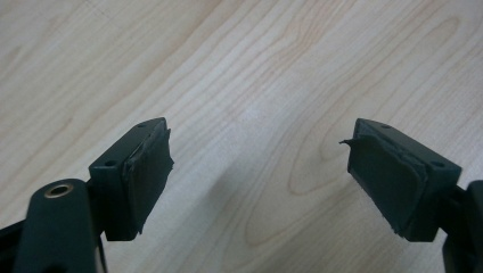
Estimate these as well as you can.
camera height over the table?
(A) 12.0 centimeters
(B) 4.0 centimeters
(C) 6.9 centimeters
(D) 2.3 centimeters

A

